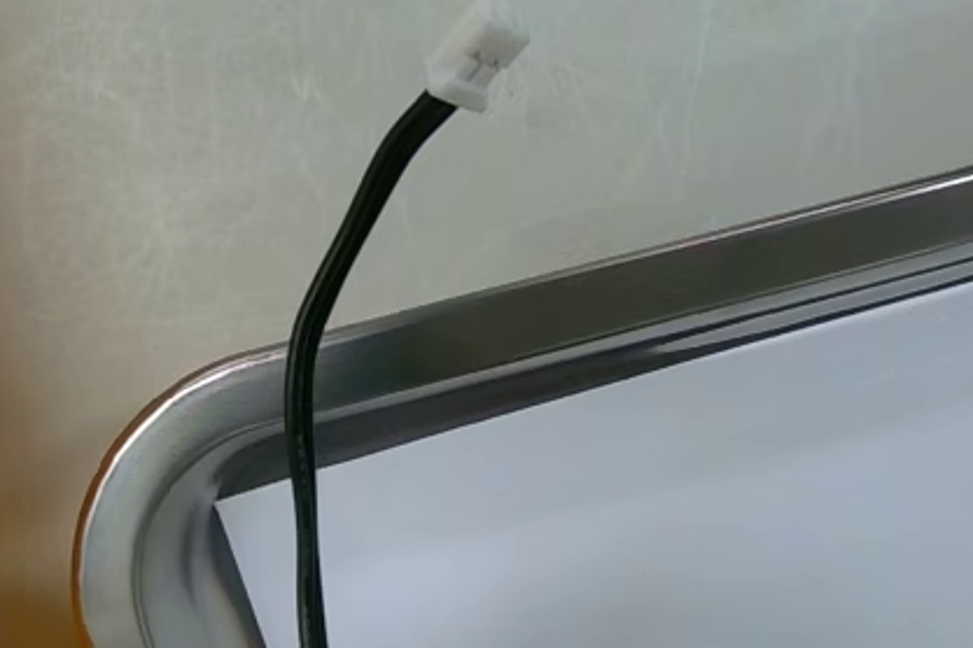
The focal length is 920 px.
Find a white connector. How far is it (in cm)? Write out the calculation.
Position in the image: (488, 36)
Opposite edges: (445, 100), (508, 5)
Apparent size = sqrt((508 - 445)^2 + (100 - 5)^2) = 114 px
Real size ≈ 2.0 cm
Distance from the camera = focal length * real size / apparent size = 920 * 2.0 / 114 = 16.1 cm
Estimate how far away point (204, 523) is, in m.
0.169
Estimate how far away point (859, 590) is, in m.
0.191
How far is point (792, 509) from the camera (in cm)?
18.6
